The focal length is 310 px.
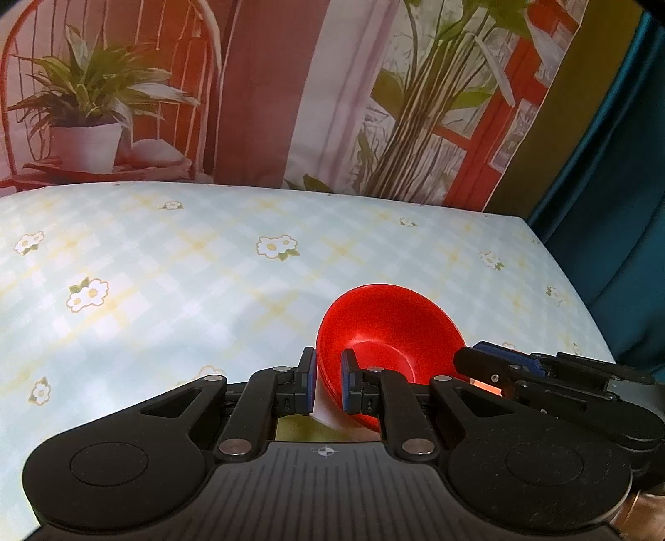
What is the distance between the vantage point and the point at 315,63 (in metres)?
0.32

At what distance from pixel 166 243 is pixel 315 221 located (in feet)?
0.55

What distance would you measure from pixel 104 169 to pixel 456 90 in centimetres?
53.1

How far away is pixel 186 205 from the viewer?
1.053 ft

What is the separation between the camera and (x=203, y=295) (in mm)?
249

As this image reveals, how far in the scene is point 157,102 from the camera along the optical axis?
31.1cm

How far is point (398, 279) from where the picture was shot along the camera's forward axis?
32.6 centimetres

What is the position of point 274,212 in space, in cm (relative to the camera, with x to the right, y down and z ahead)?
(-6.2, -7.6, 34.8)

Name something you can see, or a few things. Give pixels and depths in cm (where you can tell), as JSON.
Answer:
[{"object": "dark teal curtain", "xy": [614, 207]}, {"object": "table", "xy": [166, 271], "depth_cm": 25.5}]

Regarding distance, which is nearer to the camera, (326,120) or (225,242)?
(225,242)

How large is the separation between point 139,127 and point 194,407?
1.377 ft

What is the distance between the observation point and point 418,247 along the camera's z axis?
1.217 ft

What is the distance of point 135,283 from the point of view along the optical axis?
0.24m

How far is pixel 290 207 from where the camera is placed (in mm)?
363

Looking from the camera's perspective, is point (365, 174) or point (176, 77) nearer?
point (176, 77)

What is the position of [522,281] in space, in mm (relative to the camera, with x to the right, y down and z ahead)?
(284, 3, 385)

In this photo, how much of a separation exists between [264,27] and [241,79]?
77mm

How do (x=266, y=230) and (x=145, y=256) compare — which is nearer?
(x=145, y=256)
